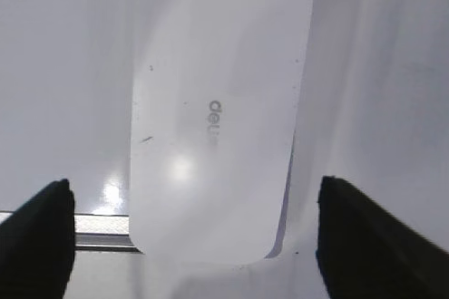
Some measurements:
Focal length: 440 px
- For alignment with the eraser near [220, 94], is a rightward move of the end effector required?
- yes
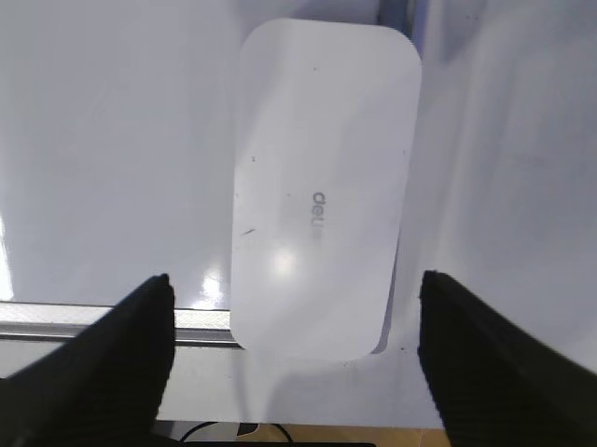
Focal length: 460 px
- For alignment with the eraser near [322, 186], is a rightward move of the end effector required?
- yes
